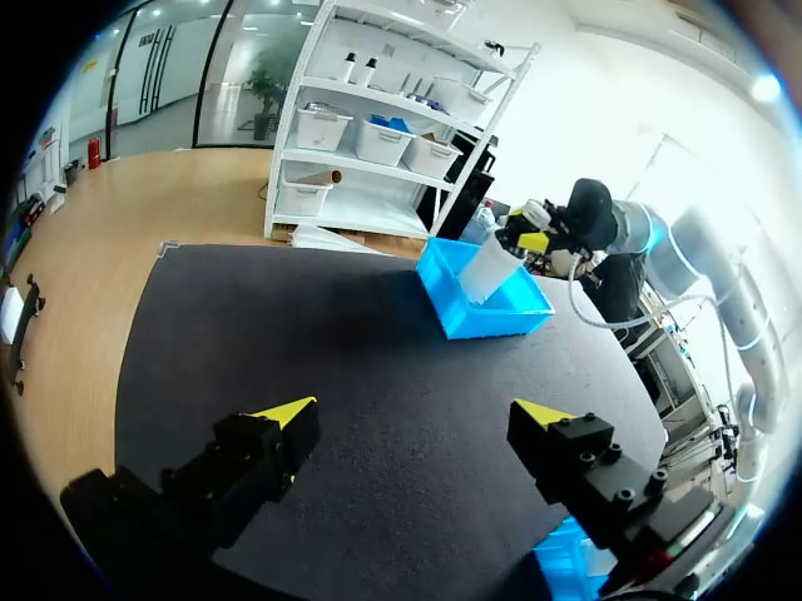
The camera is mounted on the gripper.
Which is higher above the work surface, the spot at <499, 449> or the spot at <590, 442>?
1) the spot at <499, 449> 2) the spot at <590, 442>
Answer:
2
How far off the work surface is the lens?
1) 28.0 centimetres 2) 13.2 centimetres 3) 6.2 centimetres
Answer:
1
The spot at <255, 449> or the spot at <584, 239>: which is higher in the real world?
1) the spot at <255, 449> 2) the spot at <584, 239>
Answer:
2
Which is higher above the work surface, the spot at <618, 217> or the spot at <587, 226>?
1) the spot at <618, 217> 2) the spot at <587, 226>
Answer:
1
